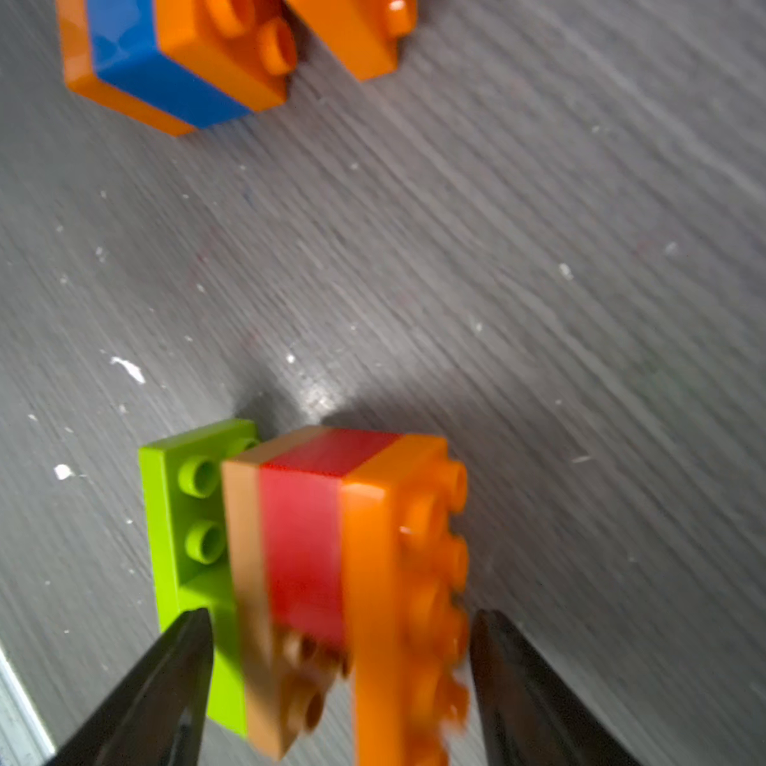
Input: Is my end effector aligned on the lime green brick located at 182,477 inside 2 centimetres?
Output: No
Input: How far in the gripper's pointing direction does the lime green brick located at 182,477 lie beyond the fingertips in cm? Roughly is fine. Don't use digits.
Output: Two centimetres
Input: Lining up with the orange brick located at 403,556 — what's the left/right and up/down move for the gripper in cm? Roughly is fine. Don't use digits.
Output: Right: one centimetre and up: three centimetres
